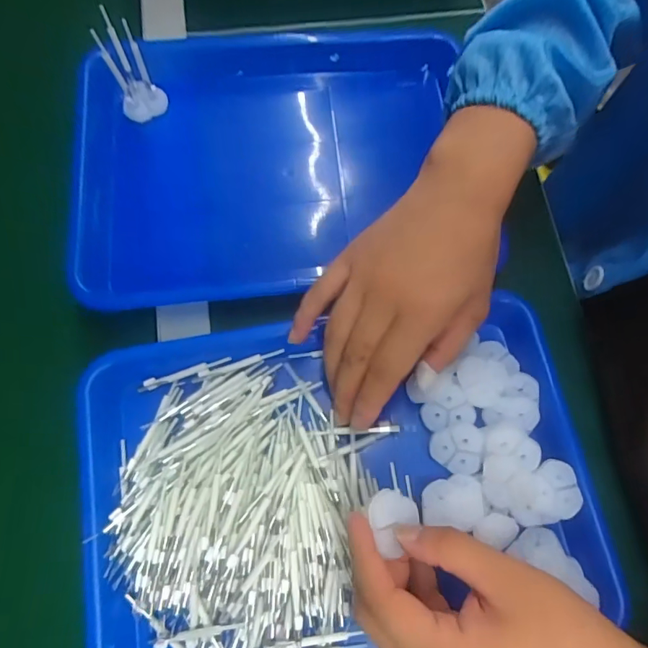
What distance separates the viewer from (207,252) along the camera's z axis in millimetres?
392

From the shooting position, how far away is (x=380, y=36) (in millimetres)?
450

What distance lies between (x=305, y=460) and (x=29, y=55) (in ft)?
1.99

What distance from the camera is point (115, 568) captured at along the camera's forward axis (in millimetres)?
281

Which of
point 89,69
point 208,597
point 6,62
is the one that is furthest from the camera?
point 6,62

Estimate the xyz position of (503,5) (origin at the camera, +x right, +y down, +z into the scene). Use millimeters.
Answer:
(113, -195, 308)

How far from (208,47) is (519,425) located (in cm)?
41.0

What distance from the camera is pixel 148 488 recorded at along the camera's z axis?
294 mm

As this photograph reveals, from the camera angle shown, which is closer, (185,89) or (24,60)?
(185,89)

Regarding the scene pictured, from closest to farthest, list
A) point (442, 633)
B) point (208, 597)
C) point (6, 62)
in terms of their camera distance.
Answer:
point (442, 633) < point (208, 597) < point (6, 62)

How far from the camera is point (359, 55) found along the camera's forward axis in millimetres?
455

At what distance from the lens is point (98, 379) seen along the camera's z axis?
12.76 inches

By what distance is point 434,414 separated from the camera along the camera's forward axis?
0.33 metres

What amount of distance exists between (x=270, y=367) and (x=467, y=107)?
0.722 feet

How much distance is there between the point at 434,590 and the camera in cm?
27.3

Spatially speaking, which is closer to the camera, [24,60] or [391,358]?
[391,358]

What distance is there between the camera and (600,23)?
0.29 metres

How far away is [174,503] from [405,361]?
170 mm

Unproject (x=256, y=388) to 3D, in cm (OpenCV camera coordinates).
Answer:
(-4.8, 4.9, 33.8)

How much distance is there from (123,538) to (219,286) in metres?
0.18

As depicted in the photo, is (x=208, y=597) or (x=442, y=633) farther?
(x=208, y=597)

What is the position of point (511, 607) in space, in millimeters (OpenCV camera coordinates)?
(93, 140, 212)

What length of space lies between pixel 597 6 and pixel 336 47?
8.86 inches
